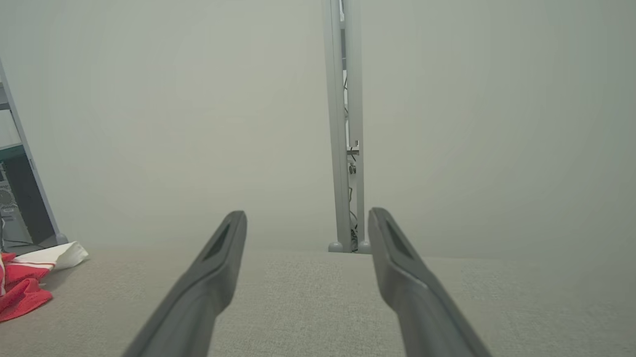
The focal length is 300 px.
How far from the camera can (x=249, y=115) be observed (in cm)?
72.0

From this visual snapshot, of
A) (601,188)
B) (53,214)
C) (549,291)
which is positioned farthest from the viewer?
(53,214)

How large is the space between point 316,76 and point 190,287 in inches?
25.66

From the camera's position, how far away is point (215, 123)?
0.741 meters

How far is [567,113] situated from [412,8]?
36.1cm

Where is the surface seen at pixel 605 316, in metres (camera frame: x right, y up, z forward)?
(0.304, -0.145, 0.314)

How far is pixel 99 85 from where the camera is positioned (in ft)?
2.526

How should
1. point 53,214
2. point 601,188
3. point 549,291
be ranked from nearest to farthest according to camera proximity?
point 549,291
point 601,188
point 53,214

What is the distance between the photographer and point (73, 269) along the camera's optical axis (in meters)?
0.467

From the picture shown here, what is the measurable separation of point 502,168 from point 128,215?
0.981 metres

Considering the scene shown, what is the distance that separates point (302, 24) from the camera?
2.133 ft

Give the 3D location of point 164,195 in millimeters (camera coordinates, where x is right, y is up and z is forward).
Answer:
(-431, -46, 821)

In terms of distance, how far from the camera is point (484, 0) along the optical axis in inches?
22.82

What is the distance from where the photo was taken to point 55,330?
12.68 inches

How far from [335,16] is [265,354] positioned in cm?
62.6

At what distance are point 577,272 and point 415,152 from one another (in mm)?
356

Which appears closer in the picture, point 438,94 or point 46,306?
point 46,306

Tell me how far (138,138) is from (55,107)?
283mm

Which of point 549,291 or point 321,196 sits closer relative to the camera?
point 549,291

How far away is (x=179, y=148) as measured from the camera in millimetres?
775

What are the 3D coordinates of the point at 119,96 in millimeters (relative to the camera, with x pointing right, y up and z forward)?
(-520, 215, 768)

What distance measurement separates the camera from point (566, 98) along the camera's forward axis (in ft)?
1.933

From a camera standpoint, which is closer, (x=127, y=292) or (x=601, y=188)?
(x=127, y=292)
